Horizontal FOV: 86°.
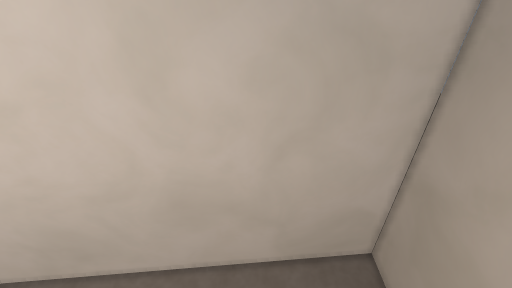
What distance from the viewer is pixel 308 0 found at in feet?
2.073

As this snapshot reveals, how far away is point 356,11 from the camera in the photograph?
65.4 centimetres

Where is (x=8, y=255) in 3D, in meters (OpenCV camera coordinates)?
(-1.085, 0.489, 1.198)

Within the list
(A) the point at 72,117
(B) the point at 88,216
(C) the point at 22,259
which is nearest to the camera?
(A) the point at 72,117

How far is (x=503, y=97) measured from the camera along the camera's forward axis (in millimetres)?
618

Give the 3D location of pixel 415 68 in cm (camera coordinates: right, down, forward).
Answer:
(44.2, -20.9, 75.8)

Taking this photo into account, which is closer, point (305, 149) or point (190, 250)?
point (305, 149)

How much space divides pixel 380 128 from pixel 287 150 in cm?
30.7

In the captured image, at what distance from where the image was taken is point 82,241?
1168 millimetres

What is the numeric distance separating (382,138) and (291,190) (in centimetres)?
37.2

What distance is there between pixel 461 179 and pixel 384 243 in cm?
59.9

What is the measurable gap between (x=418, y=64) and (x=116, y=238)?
1286mm

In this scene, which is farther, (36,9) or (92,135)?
(92,135)

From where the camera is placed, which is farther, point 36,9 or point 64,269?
point 64,269

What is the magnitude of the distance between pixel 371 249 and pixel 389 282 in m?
0.173

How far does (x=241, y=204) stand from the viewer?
108.1 cm

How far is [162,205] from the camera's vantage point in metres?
1.054

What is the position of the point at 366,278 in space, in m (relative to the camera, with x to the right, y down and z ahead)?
(0.524, 0.637, 1.295)

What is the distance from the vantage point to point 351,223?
1.212 m

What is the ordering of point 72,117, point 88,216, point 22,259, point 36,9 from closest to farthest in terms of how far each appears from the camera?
point 36,9 < point 72,117 < point 88,216 < point 22,259

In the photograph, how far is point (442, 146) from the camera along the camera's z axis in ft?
2.703

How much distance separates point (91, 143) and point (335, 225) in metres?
1.006

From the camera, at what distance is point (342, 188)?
1059 mm
